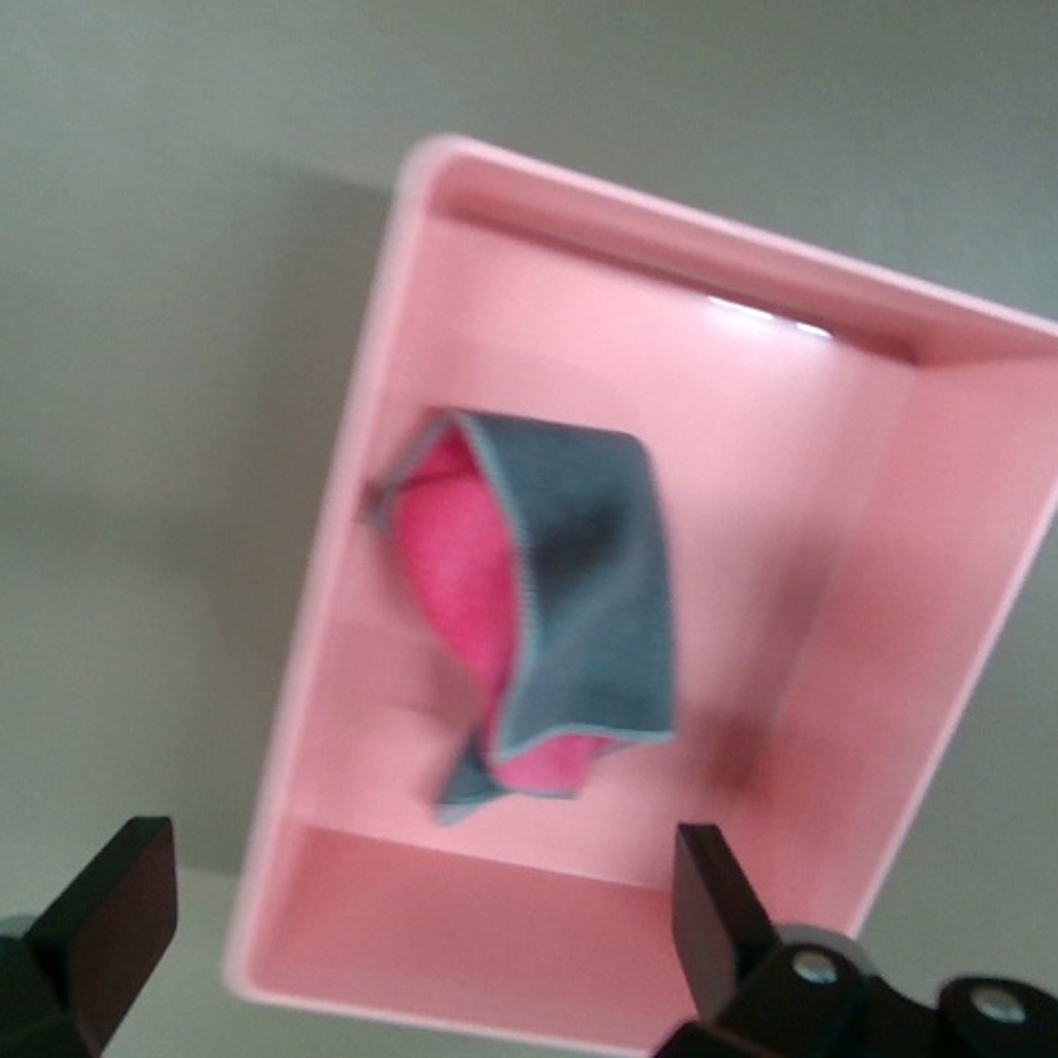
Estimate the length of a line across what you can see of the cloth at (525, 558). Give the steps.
Actual size ≈ 17.7 cm
Opposite edges: (493, 414), (578, 789)
Size in the image = √((578 − 493)² + (789 − 414)²) = 385 px
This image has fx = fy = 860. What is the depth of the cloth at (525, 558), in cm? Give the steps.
Depth = focal length × actual size ÷ size in the image = 860 × 17.7 ÷ 385 = 39.5 cm
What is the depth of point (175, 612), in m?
0.391
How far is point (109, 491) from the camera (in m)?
0.372
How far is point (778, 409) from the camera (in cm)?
38.3
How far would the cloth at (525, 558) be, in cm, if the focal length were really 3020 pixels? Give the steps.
Depth = focal length × actual size ÷ size in the image = 3020 × 17.7 ÷ 385 = 138.8 cm
